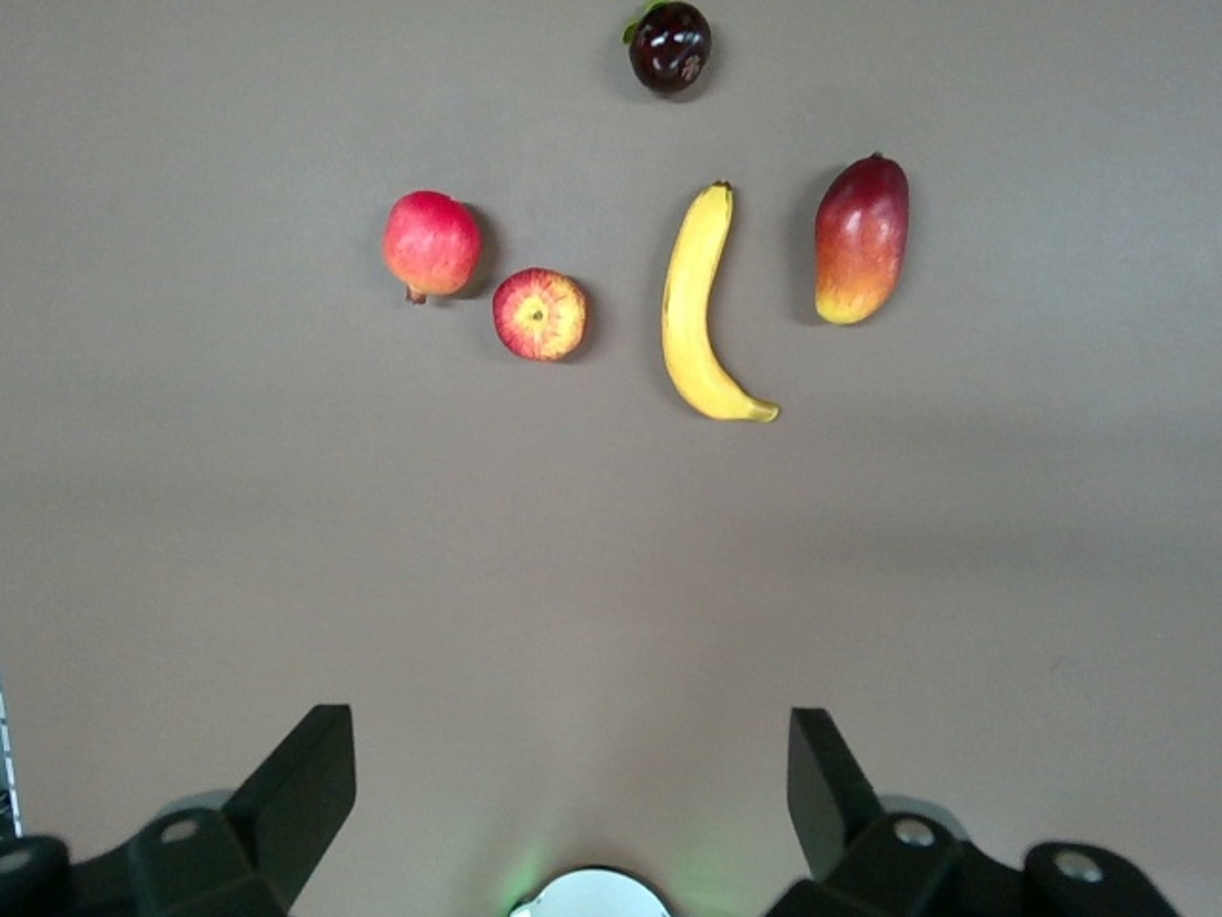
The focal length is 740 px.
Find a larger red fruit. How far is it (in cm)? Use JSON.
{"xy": [863, 211], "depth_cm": 53.1}
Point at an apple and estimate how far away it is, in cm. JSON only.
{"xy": [537, 304], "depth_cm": 56.7}
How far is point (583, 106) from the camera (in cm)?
59.3
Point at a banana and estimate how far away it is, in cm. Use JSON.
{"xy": [707, 386], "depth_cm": 59.5}
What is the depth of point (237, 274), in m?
0.66
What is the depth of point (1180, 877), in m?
0.67
